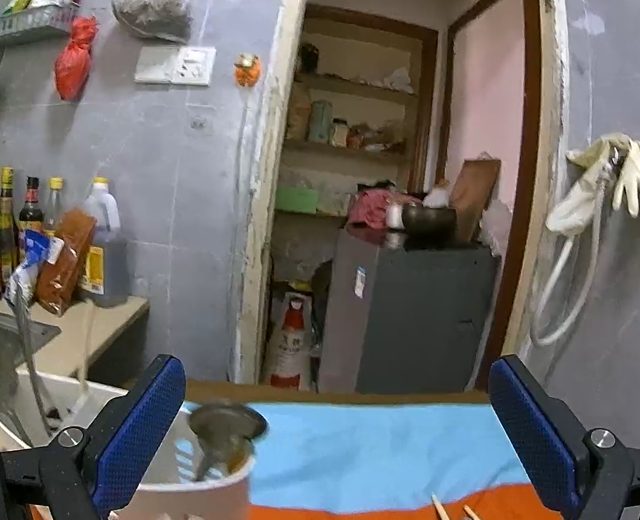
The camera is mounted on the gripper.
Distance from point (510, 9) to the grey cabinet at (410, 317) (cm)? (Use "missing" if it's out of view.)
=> 135.7
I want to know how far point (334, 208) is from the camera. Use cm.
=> 202.8
